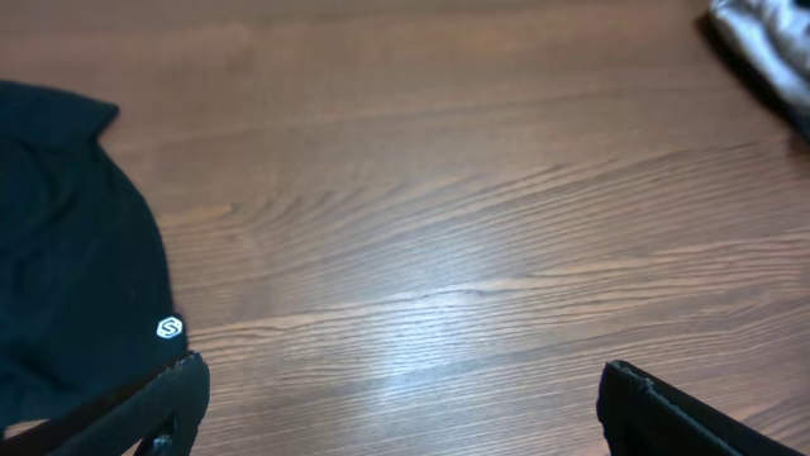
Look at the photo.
To group a napkin with the small round white logo located at (170, 327), which side of the photo, left or right, should it be placed on?
Left.
Suppose another picture is butted against this photo's left edge. Is the black fabric located at (85, 291) nearer that shared border than the opposite edge?
Yes.
Would someone who claims the small round white logo located at (170, 327) lies right of the image centre be mistaken?
Yes.
